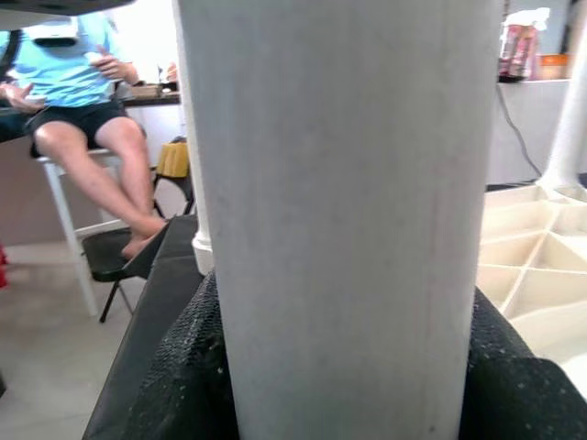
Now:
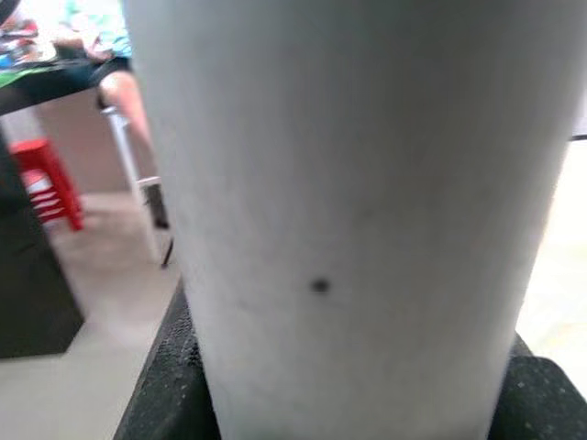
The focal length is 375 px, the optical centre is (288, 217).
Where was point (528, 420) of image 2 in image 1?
on the gripper
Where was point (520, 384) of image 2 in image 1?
on the gripper
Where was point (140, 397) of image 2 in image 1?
on the gripper
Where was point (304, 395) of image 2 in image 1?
out of view
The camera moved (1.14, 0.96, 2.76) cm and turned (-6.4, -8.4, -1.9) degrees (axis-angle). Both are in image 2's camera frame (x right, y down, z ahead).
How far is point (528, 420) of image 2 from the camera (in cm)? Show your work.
In image 1: it moves with the camera, so can't triangulate
Estimated depth: about 5.7 cm
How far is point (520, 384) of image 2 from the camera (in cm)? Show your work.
In image 1: it moves with the camera, so can't triangulate
Estimated depth: about 6.1 cm
